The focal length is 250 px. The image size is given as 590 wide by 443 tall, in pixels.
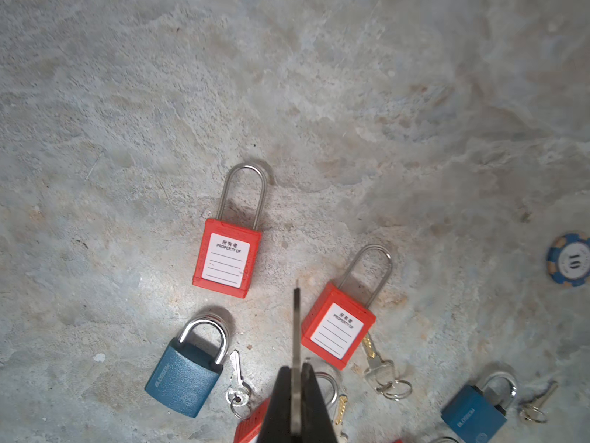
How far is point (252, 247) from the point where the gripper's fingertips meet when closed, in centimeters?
9.3

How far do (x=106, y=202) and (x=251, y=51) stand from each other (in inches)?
5.81

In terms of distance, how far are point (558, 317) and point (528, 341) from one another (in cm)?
3.0

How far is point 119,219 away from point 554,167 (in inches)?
13.15

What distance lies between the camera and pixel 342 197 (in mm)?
192

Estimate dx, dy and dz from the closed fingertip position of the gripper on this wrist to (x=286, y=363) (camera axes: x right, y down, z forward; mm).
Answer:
(-4, 51, 104)

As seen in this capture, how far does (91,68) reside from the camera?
0.180 meters

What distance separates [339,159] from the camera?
191 millimetres

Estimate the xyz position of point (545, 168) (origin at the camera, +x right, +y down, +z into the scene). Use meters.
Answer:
(0.193, -0.038, 0.200)

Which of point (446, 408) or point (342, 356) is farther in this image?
point (446, 408)

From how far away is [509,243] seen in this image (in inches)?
7.90

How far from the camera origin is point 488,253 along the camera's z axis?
0.656ft

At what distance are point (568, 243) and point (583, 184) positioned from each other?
44 millimetres

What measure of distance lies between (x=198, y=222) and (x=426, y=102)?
190mm

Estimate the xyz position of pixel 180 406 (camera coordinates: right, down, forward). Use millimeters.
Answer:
(-85, 128, 174)

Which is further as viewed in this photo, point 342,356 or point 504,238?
point 504,238

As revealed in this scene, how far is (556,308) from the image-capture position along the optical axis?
8.06 inches

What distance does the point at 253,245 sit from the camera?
17.0 centimetres

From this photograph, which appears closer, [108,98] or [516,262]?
[108,98]

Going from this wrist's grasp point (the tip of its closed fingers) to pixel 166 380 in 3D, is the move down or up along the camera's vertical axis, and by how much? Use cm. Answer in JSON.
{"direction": "down", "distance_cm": 5.2}

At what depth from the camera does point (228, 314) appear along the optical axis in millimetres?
191

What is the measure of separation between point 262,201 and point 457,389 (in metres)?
0.216

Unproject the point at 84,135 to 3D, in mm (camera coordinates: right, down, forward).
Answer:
(-152, -58, 181)

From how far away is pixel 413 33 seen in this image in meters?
0.192

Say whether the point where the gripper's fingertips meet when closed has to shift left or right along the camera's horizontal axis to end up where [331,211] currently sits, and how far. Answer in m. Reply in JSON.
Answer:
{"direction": "right", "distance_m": 0.031}
